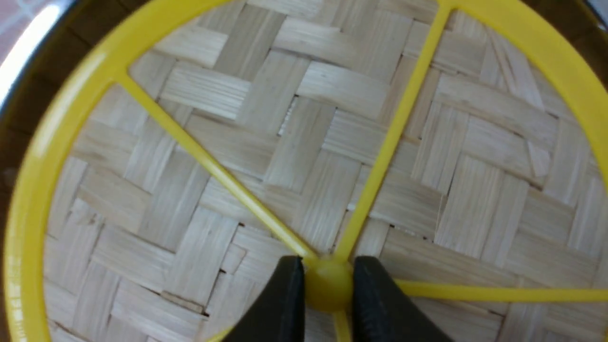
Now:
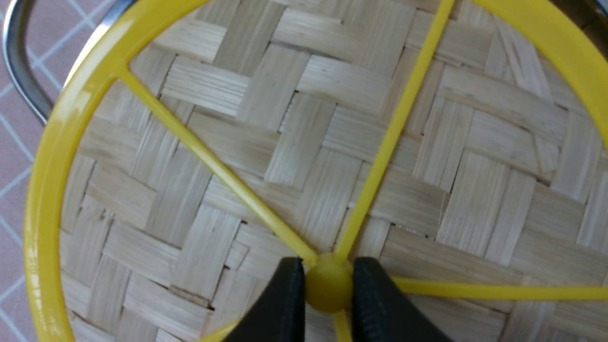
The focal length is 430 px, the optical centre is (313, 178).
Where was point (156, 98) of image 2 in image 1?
[155, 101]
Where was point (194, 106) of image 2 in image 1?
[193, 109]
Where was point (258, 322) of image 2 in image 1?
on the gripper
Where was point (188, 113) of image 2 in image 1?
[187, 116]
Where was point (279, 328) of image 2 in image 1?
on the gripper
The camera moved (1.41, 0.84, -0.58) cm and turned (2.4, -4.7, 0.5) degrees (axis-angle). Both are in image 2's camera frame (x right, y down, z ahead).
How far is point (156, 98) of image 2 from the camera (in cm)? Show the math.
Match in image 1: (155, 101)
Lens distortion: small
With the camera's turn undone = (155, 101) rotated by (-2.4, 4.7, -0.5) degrees = (194, 122)
Parallax in x = 194 - 156 = 38 px
Pixels from centre = 194 - 313 = -119 px
Depth = (focal length * move right - pixels from centre * move ahead) / parallax = (430 * 1.41 - (-119) * (-0.58)) / 38 = (606.3 - 69.02) / 38 = 537.28 / 38 = 14.1 cm
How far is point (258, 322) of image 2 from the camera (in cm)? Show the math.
Match in image 1: it moves with the camera, so can't triangulate
Depth ≈ 8.3 cm
